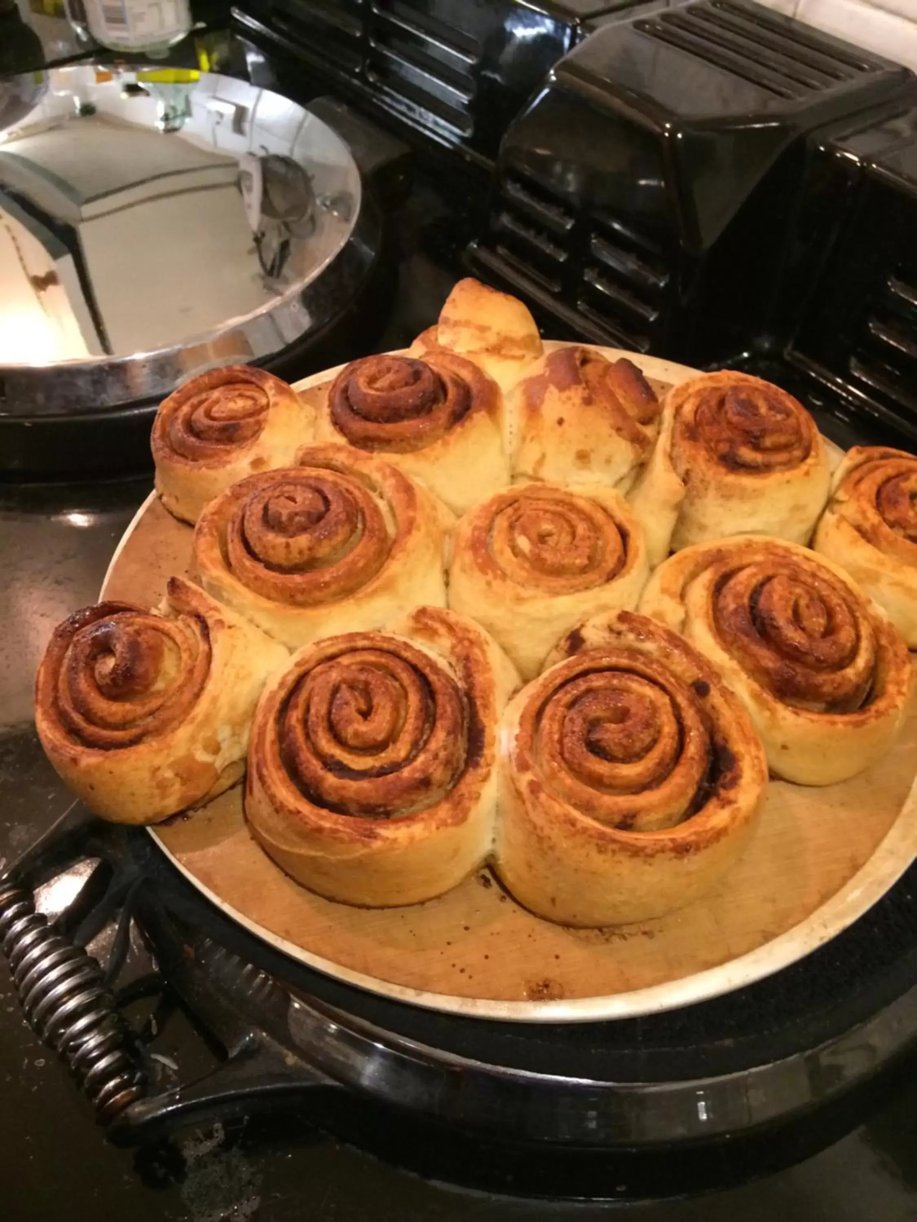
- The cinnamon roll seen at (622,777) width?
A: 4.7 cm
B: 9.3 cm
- B
